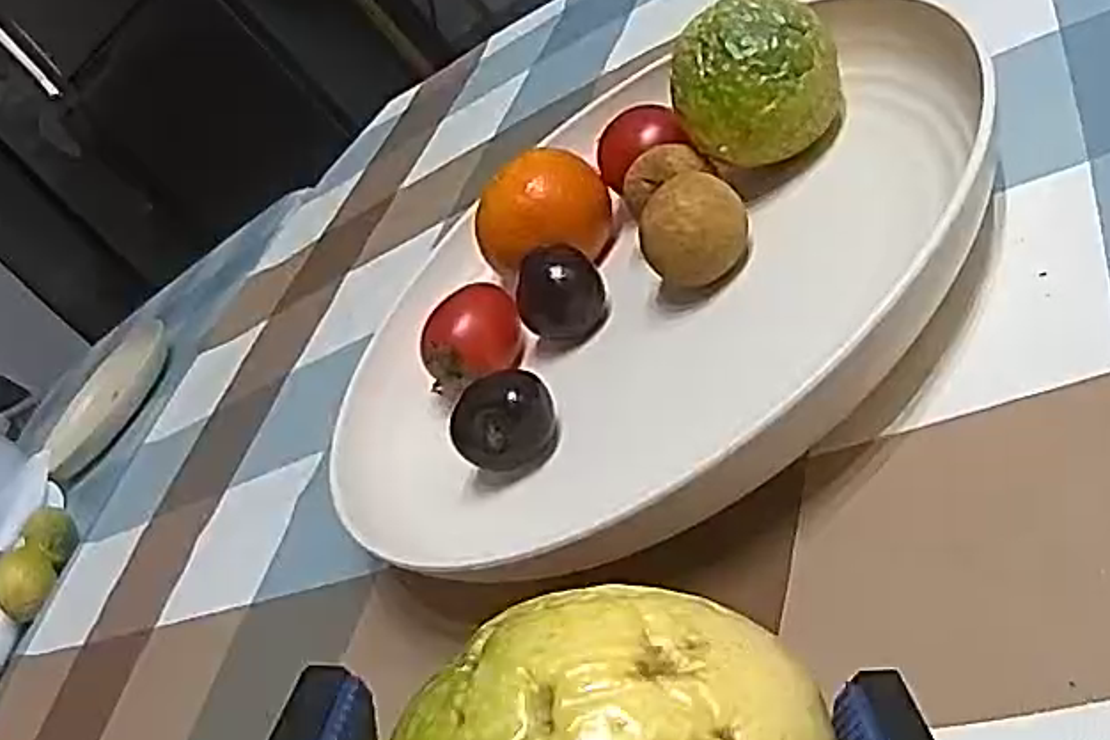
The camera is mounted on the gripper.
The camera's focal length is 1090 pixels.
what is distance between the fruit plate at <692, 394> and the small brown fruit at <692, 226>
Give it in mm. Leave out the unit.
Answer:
42
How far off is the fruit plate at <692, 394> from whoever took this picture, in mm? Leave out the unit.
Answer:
250
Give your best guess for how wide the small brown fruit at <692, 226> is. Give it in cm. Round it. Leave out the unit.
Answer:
3
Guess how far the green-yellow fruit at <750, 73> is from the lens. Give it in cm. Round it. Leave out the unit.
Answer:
26
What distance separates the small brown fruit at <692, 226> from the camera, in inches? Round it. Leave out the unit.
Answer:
10
